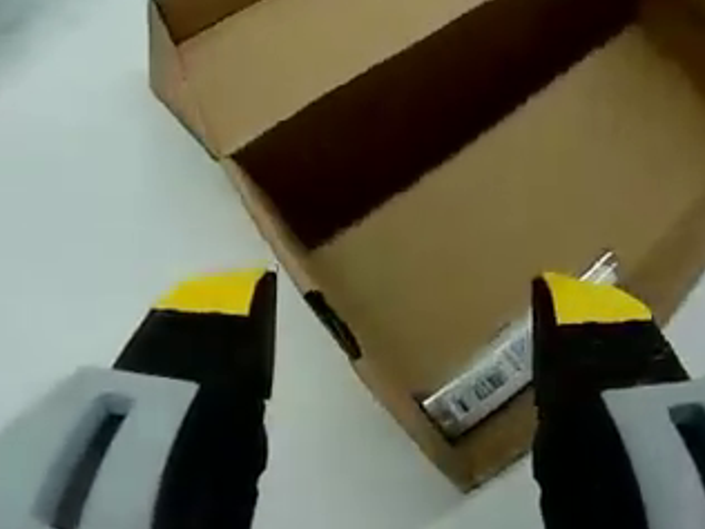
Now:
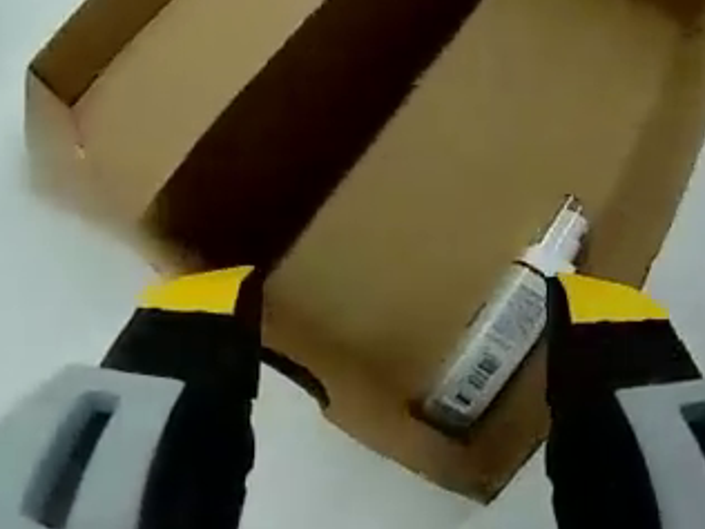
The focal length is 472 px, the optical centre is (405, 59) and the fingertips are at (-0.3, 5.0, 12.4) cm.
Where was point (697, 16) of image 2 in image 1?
out of view
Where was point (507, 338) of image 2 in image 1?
[521, 360]
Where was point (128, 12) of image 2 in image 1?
out of view
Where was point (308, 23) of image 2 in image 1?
[419, 44]
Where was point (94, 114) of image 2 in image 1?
[198, 58]
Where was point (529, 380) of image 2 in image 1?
[526, 391]
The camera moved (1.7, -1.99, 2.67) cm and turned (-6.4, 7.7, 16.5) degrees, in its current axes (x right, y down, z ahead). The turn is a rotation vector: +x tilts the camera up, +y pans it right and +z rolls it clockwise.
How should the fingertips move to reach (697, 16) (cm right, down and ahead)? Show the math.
Same point in image 1: out of view, so can't triangulate
Depth by eye: about 25.9 cm
Right of the camera: about 18.7 cm
Down from the camera: about -2.7 cm
Offset = (right, down, depth) - fingertips = (18.7, -2.7, 25.9) - (-0.3, 5.0, 12.4) = (19.0, -7.7, 13.5) cm
Is that point where the fingertips would close? no
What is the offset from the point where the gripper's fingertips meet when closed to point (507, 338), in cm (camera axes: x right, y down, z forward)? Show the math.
Same point in image 1: (521, 360)
Lens distortion: significant, but it mostly cancels in the depth
Corrected for the turn = (521, 360) rotated by (6.4, -7.7, -16.5) degrees = (518, 251)
Disparity in y = 251 - 338 = -87 px
Pixels from centre = 251 - 59 = 192 px
Depth = (focal length * move down - pixels from centre * move ahead) / disparity = (472 * (-1.99) - 192 * 2.67) / (-87) = (-939.28 - 512.64) / (-87) = -1451.92 / (-87) = 16.7 cm
Right of the camera: about 4.2 cm
Down from the camera: about 11.5 cm
Offset = (right, down, depth) - fingertips = (4.2, 11.5, 16.7) - (-0.3, 5.0, 12.4) = (4.5, 6.5, 4.3) cm
Is that point where the fingertips would close? no
